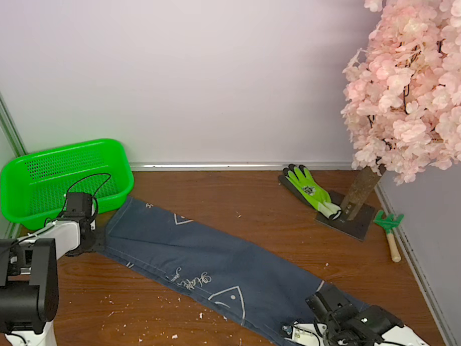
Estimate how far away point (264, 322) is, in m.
0.870
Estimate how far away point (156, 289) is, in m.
0.957
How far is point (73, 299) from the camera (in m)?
0.941
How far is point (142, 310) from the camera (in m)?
0.923
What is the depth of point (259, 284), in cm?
93.2
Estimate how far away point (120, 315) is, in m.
0.912
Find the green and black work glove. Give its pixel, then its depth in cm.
(319, 200), 111.8 cm
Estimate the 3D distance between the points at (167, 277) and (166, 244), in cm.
11.0
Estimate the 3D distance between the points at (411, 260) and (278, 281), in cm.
43.3
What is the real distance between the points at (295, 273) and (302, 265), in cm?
3.8
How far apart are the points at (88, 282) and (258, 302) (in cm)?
45.1
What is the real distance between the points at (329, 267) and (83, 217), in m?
0.666
